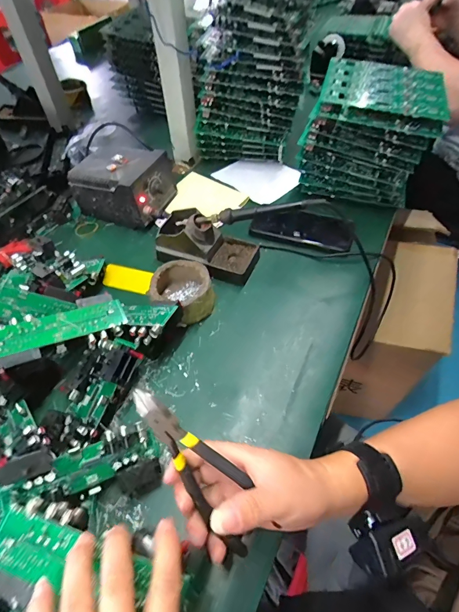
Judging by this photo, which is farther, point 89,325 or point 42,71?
point 42,71

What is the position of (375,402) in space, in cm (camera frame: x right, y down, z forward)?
(41.1, 27.1, 98.6)

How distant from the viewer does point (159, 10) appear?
0.520 meters

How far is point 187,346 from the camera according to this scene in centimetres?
45.9

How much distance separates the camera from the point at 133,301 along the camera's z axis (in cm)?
51.1

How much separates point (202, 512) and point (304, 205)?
38.0 cm

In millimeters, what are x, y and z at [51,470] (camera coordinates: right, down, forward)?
(-162, 150, 316)

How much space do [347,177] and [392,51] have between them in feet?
2.033

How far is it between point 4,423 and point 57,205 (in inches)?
15.29

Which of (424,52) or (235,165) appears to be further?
(424,52)

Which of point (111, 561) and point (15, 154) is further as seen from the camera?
point (15, 154)

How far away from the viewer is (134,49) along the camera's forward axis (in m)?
0.748

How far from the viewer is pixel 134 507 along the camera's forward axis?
34.8cm

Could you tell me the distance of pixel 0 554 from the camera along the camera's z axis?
248 mm

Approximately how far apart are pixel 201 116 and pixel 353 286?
418mm

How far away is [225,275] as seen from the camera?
1.700 feet

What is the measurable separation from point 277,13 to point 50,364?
58.7cm

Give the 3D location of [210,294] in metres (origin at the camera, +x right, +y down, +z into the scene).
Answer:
(-0.025, -0.016, 0.468)

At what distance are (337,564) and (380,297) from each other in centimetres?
37.9

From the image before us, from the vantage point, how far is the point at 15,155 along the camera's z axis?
795mm

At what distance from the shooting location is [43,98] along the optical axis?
2.516ft

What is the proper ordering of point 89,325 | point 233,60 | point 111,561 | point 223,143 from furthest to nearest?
point 223,143 → point 233,60 → point 89,325 → point 111,561

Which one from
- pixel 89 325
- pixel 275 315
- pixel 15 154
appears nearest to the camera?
pixel 89 325
